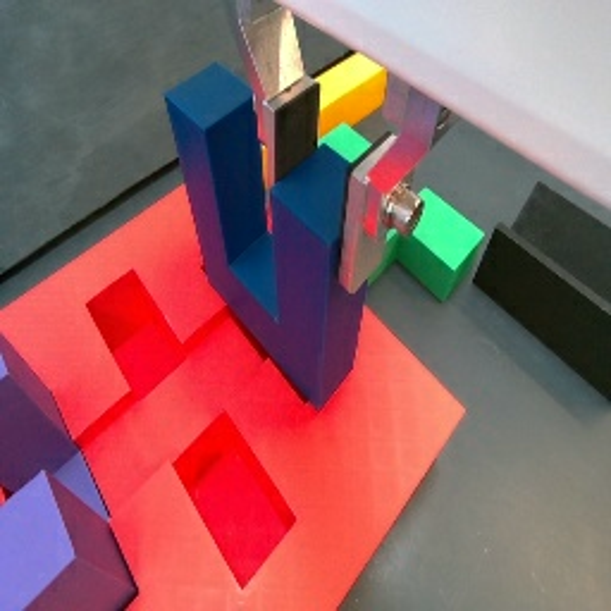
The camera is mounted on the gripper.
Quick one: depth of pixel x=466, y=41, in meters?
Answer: 0.064 m.
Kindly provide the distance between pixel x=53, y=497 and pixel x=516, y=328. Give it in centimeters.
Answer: It's about 30.9 cm.
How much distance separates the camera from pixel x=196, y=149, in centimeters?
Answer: It's about 16.9 cm away.
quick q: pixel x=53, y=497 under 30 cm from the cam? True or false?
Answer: true
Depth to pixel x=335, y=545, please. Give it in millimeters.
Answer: Close to 174 mm.
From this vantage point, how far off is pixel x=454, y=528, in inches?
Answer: 8.9 in.
